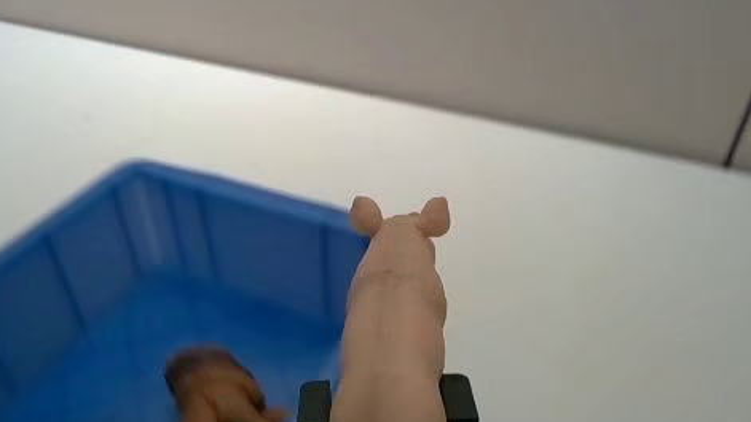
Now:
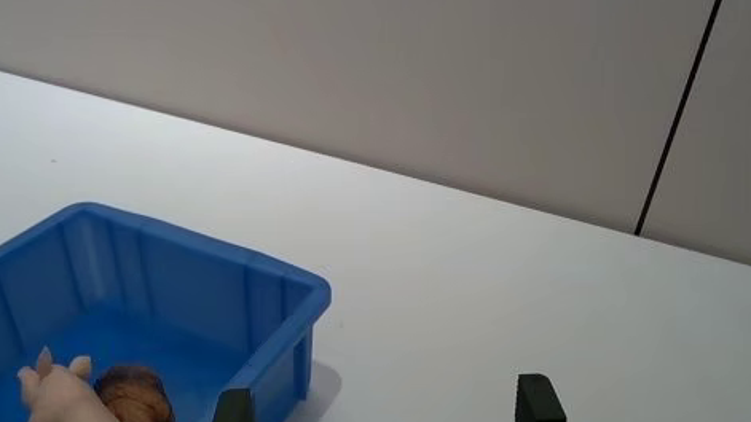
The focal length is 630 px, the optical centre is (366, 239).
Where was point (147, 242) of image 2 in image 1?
[209, 202]
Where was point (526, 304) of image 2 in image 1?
[618, 250]
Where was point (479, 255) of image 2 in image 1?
[558, 198]
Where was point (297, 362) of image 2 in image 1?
hidden
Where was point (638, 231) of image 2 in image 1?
[729, 162]
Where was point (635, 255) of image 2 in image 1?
[729, 191]
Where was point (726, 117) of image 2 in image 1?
out of view
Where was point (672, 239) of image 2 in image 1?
out of view
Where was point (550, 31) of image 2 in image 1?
out of view
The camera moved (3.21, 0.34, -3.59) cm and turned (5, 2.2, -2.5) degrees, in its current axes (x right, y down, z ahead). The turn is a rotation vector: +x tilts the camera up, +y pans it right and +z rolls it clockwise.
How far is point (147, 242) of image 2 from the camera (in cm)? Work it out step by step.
In image 1: (209, 202)
Lens distortion: small
Without the rotation = (209, 202) rotated by (-5, -2.2, 2.5) degrees = (184, 250)
Disparity in x = 184 − 147 = 37 px
Pixels from centre = 184 − 366 = -182 px
Depth = (focal length × move right − pixels from centre × move ahead) ÷ disparity = (630 × 3.21 − (-182) × (-3.59)) ÷ 37 = (2022.3 − 653.38) ÷ 37 = 1368.92 ÷ 37 = 37.0 cm
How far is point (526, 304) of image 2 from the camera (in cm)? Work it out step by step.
In image 1: (618, 250)
Lens distortion: small
Without the rotation = (618, 250) rotated by (-5, -2.2, 2.5) degrees = (590, 315)
Disparity in x = 590 − 526 = 64 px
Pixels from centre = 590 − 366 = 224 px
Depth = (focal length × move right − pixels from centre × move ahead) ÷ disparity = (630 × 3.21 − 224 × (-3.59)) ÷ 64 = (2022.3 − (-804.16)) ÷ 64 = 2826.46 ÷ 64 = 44.2 cm
